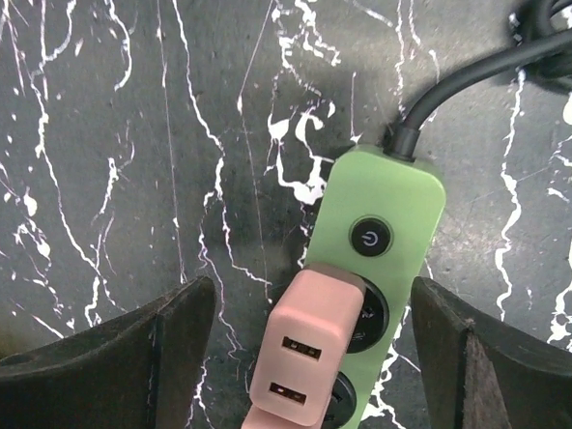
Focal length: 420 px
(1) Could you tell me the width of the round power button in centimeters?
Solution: 1.6
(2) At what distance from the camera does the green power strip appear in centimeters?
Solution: 15.9
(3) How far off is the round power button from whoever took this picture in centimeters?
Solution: 16.2
